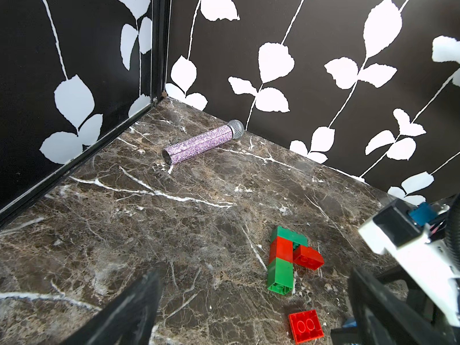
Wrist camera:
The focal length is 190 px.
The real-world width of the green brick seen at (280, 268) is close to 4.0cm.
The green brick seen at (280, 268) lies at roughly 31.3cm from the camera.
